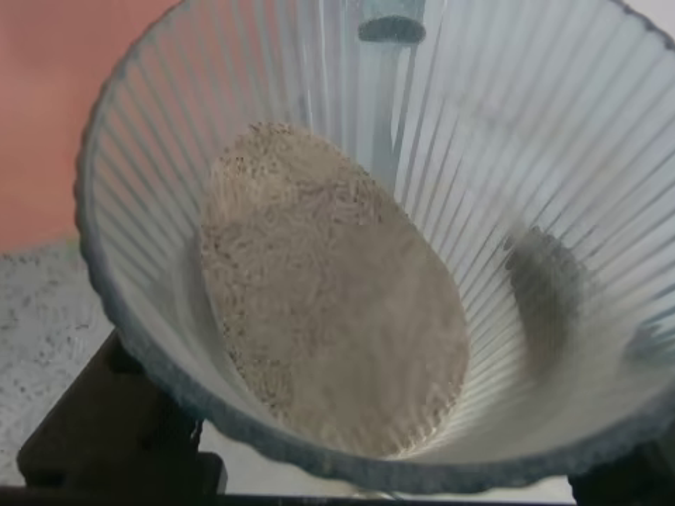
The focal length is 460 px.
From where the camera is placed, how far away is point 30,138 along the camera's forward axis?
0.413 ft

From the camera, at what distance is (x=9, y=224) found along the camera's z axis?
107 millimetres

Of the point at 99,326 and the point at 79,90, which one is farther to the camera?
the point at 99,326

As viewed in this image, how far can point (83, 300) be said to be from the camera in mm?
214

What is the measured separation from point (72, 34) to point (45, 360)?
14.8 cm

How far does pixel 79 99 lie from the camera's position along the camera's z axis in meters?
0.134

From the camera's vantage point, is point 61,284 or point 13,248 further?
point 61,284

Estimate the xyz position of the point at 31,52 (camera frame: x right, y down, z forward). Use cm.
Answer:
(-8.9, -5.9, 13.2)

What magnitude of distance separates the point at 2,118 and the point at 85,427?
3.96 inches

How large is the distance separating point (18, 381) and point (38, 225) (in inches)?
5.19

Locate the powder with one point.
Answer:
[329, 294]

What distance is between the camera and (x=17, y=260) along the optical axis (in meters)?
0.181

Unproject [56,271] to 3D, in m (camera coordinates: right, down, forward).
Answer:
(-0.123, 0.008, 0.197)

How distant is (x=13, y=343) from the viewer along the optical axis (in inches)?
7.58

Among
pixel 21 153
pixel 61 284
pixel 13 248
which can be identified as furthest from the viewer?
pixel 61 284

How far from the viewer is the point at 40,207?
0.115 meters

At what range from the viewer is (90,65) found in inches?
5.42
